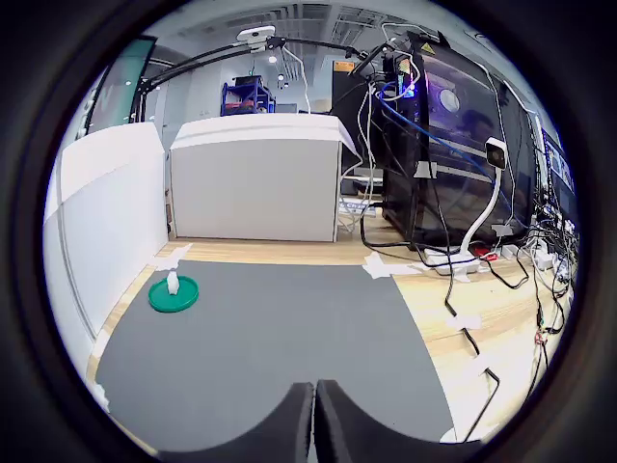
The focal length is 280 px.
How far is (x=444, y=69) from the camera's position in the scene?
34.7 centimetres

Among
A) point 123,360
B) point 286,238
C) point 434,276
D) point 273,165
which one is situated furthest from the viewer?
point 286,238

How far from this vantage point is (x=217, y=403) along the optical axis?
0.18 meters

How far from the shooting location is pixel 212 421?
0.512ft

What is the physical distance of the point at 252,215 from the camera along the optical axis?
0.51 meters

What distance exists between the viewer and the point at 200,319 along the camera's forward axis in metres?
0.29

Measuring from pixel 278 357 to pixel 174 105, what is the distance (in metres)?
5.55

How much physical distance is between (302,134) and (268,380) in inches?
15.58

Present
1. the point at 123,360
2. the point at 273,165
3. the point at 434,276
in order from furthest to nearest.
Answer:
the point at 273,165 → the point at 434,276 → the point at 123,360

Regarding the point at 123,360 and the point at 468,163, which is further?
the point at 468,163

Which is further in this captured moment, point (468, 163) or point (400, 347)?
point (468, 163)

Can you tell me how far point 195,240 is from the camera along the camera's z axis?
517mm

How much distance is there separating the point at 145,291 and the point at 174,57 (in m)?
4.45

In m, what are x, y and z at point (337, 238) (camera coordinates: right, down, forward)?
(0.052, -0.001, 0.549)

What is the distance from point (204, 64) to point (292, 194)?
37.9 cm

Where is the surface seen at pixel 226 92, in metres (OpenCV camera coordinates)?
(-1.640, -2.835, 4.190)

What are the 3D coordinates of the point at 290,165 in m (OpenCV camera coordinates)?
(-0.036, -0.130, 0.469)

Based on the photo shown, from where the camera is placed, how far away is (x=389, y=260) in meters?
0.46

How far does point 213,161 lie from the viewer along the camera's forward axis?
46.3 cm

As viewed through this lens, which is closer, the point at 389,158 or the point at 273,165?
the point at 273,165

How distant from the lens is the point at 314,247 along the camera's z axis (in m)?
0.51

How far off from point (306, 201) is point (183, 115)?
5.51 meters

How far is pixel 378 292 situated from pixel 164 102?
17.639 feet
